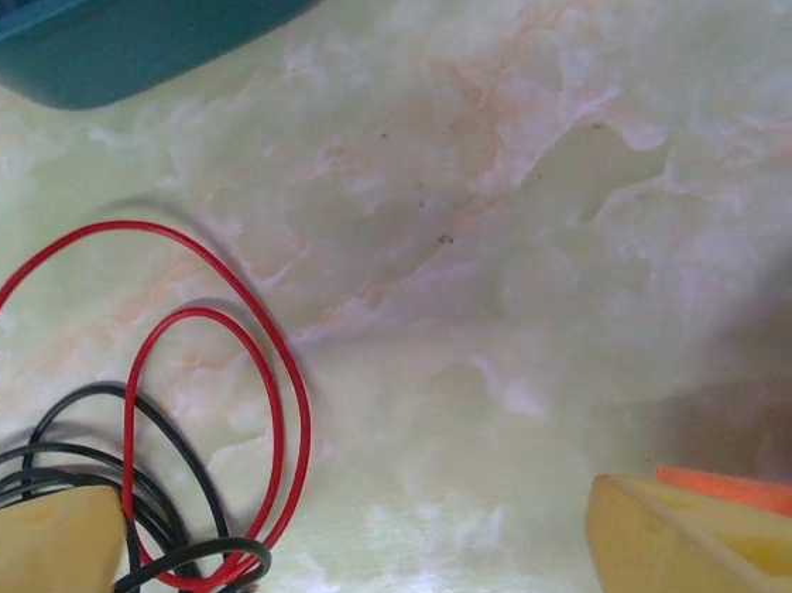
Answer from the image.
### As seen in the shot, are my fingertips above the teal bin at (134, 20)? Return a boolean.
False.

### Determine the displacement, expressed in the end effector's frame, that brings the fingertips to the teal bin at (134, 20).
Left: 6.2 cm, up: 7.8 cm, forward: 10.5 cm.

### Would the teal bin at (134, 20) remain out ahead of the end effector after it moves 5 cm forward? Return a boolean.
True

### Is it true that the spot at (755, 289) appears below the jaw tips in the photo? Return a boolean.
False.

